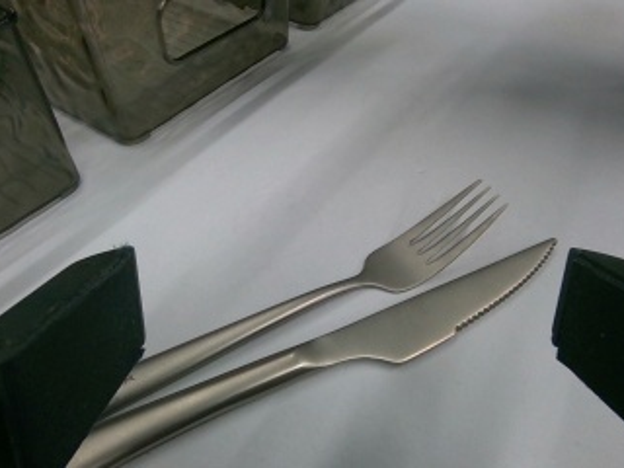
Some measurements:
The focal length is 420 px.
depth at the surface at (x=408, y=213)	205 millimetres
depth to the surface at (x=119, y=307)	77 millimetres
the surface at (x=365, y=420) z-depth	141 millimetres
estimated depth of the surface at (x=585, y=41)	342 millimetres
depth separation the surface at (x=457, y=443) to the surface at (x=478, y=264)	49 millimetres
range to the surface at (x=574, y=47)	334 millimetres
